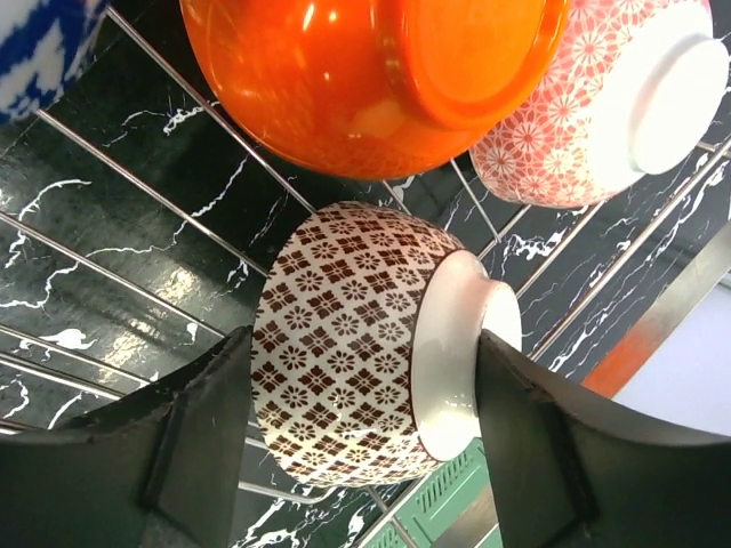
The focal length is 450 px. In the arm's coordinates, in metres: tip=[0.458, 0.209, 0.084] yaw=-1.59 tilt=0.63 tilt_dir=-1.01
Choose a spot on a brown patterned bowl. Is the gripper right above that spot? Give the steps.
Brown patterned bowl: pixel (377, 305)
Where the gripper would land: (364, 337)
Offset right in the image: about -0.001 m
Offset up in the image: about 0.019 m
Image right, in the arm's axes = (cos(yaw), sin(yaw)) = (cos(-1.59), sin(-1.59)) = (-0.019, -1.000)
Image up, in the arm's axes = (-sin(yaw), cos(yaw)) = (1.000, -0.019)
Move = offset right * image right + offset up * image up = -0.001 * (-0.019, -1.000) + 0.019 * (1.000, -0.019) = (0.019, 0.001) m
Target = tip + move = (0.458, 0.209) + (0.019, 0.001) = (0.477, 0.210) m
Distance to move = sqrt(0.019^2 + 0.001^2) = 0.019 m
Lined up (within 0.02 m)? 0.019 < 0.02, so yes
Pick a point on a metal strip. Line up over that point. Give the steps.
Metal strip: pixel (64, 130)
Where the gripper would land: (364, 337)
Offset right in the image: about -0.067 m
Offset up in the image: about 0.063 m
Image right, in the arm's axes = (cos(yaw), sin(yaw)) = (cos(-1.59), sin(-1.59)) = (-0.019, -1.000)
Image up, in the arm's axes = (-sin(yaw), cos(yaw)) = (1.000, -0.019)
Move = offset right * image right + offset up * image up = -0.067 * (-0.019, -1.000) + 0.063 * (1.000, -0.019) = (0.064, 0.066) m
Target = tip + move = (0.458, 0.209) + (0.064, 0.066) = (0.522, 0.275) m
Distance to move = sqrt(0.064^2 + 0.066^2) = 0.092 m
Lined up before moving (within 0.02 m)? 0.092 >= 0.02, so no
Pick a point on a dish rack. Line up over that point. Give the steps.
Dish rack: pixel (390, 524)
Where the gripper would land: (364, 337)
Offset right in the image: about 0.064 m
Offset up in the image: about -0.282 m
Image right, in the arm's axes = (cos(yaw), sin(yaw)) = (cos(-1.59), sin(-1.59)) = (-0.019, -1.000)
Image up, in the arm's axes = (-sin(yaw), cos(yaw)) = (1.000, -0.019)
Move = offset right * image right + offset up * image up = 0.064 * (-0.019, -1.000) + (-0.282) * (1.000, -0.019) = (-0.283, -0.059) m
Target = tip + move = (0.458, 0.209) + (-0.283, -0.059) = (0.175, 0.150) m
Distance to move = sqrt((-0.283)^2 + (-0.059)^2) = 0.289 m
Lined up before moving (within 0.02 m)? 0.289 >= 0.02, so no
